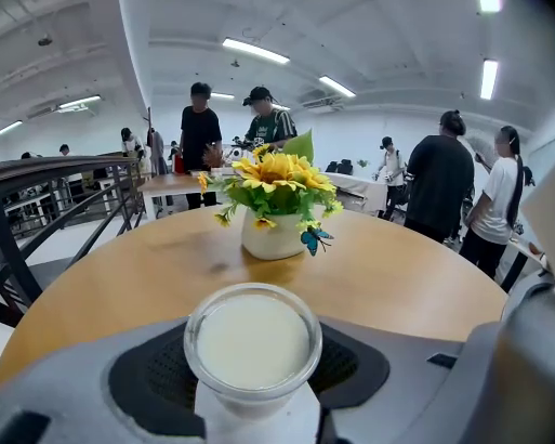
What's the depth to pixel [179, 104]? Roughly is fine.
419 centimetres
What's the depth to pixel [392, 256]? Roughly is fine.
33 centimetres
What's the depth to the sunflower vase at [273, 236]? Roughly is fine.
26 centimetres
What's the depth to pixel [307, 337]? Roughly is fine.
8 centimetres
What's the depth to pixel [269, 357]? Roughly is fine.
7 centimetres
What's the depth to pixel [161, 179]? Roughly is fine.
121 centimetres
